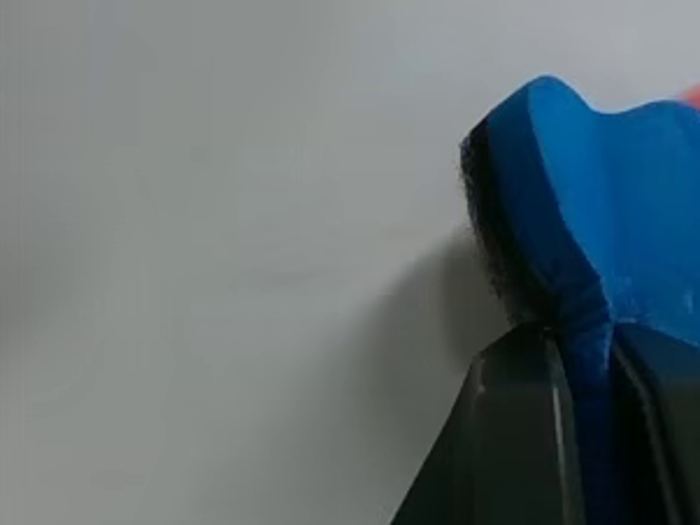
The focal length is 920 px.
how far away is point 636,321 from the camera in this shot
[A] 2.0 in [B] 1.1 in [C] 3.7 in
[C] 3.7 in
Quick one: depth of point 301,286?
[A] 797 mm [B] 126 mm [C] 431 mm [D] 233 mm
[B] 126 mm
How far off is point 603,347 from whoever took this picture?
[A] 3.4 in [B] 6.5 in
[A] 3.4 in
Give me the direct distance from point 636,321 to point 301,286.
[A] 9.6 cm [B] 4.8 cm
[B] 4.8 cm
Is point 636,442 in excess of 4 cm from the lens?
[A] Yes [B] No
[A] Yes
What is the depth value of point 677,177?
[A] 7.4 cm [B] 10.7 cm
[B] 10.7 cm
